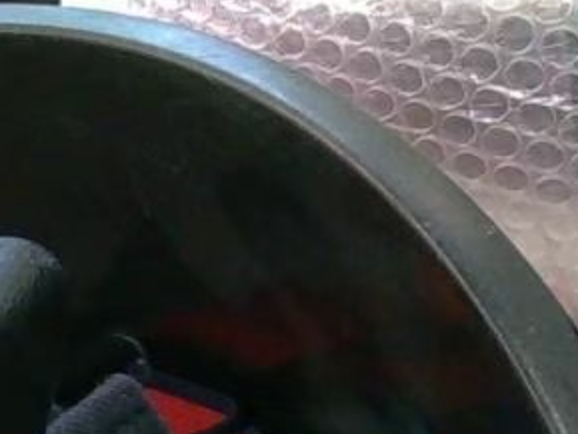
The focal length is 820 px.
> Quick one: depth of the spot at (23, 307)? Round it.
8 centimeters.
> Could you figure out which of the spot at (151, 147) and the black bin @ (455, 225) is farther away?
The spot at (151, 147).
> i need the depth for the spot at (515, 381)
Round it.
11 centimeters.
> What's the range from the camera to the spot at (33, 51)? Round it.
16 centimeters.
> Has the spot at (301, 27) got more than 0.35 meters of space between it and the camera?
No.
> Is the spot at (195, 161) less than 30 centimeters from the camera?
Yes.
